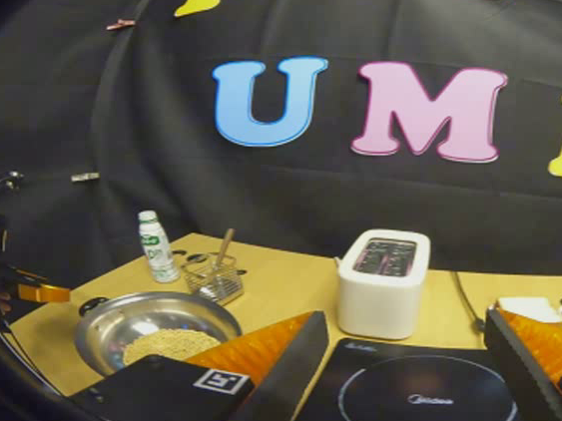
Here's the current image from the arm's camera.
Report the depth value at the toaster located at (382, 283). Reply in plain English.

From the viewpoint of this photo, the toaster located at (382, 283) is 0.365 m away.

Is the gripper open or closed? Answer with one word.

Open

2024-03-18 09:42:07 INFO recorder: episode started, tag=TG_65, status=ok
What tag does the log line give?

The tag in the log line is TG_65.

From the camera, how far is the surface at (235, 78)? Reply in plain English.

Along the camera's viewing axis, the surface at (235, 78) is 0.787 m out.

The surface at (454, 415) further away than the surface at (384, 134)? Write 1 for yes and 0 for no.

0

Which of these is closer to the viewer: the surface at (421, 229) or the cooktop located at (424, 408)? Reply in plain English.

Between the cooktop located at (424, 408) and the surface at (421, 229), the nearer to the camera turns out to be the cooktop located at (424, 408).

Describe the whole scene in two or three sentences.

A light wooden table stands in front of a dark cloth backdrop decorated with large colourful letters, including a blue U and a pink M. On the table are a metal bowl with grainy tan contents, a white and green bottle, a small wire basket, a white toaster and a black cooktop. Two orange and black gripper fingers reach in from the bottom of the view.

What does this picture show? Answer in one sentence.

A gripper with orange and black fingers is over a wooden table that holds a metal bowl, a bottle, a wire basket, a white toaster and a black cooktop.

